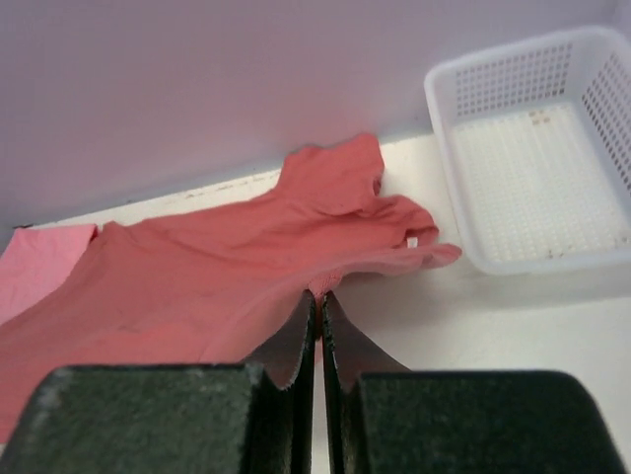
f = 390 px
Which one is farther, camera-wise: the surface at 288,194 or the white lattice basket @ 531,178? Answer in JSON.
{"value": "surface at 288,194"}
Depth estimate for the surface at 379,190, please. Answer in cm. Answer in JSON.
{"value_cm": 62.9}
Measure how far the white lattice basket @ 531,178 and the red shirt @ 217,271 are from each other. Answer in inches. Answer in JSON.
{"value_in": 20.0}
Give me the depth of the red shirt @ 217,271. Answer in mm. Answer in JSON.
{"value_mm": 636}
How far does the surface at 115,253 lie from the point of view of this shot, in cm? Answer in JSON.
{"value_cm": 71.3}
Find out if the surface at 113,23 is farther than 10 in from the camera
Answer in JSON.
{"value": true}
